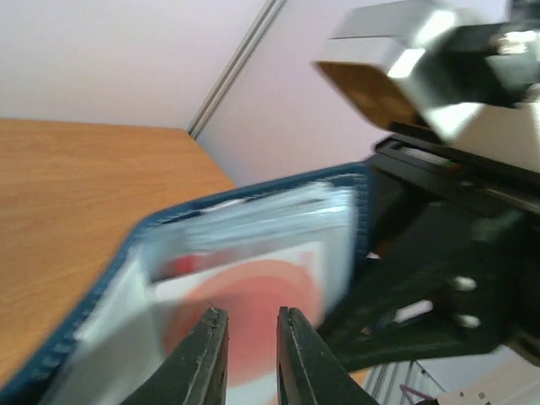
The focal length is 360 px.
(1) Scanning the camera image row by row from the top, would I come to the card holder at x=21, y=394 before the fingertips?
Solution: No
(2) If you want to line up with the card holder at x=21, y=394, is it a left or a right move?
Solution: Left
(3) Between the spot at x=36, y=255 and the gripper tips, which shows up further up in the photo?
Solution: The spot at x=36, y=255
